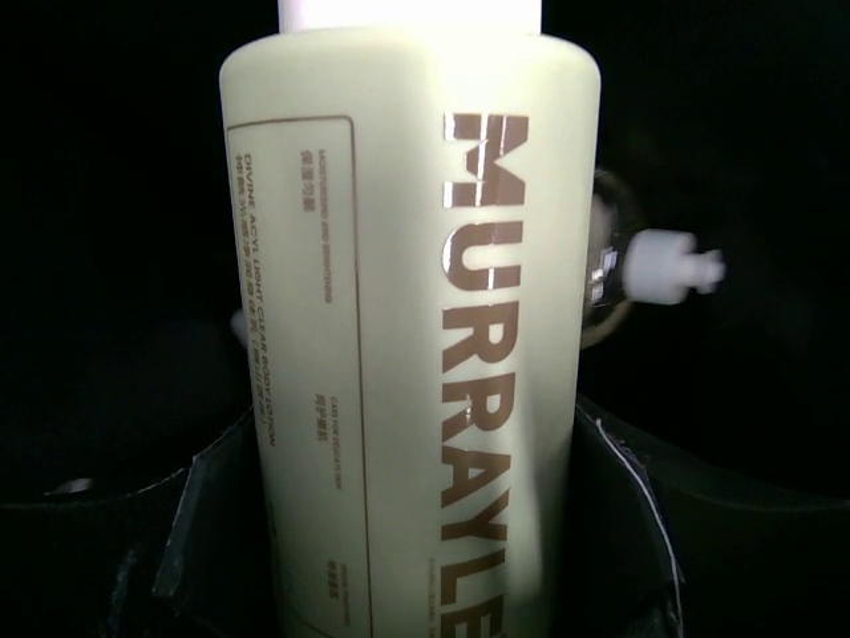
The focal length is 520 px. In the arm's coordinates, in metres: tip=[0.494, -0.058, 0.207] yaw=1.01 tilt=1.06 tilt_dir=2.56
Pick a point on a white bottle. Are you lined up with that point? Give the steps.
White bottle: at (405, 136)
Spot straight below the gripper: (420, 391)
Offset right in the image ≈ -0.006 m
Offset up in the image ≈ 0.030 m
Image right, in the arm's axes = (cos(yaw), sin(yaw)) = (cos(1.01), sin(1.01)) = (0.532, 0.847)
Image up, in the arm's axes = (-sin(yaw), cos(yaw)) = (-0.847, 0.532)
Move = offset right * image right + offset up * image up = -0.006 * (0.532, 0.847) + 0.030 * (-0.847, 0.532) = (-0.029, 0.011) m
New position = tip + move = (0.494, -0.058) + (-0.029, 0.011) = (0.465, -0.047) m
Distance to move = sqrt((-0.029)^2 + 0.011^2) = 0.031 m
Lined up (within 0.02 m)? 0.031 >= 0.02, so no
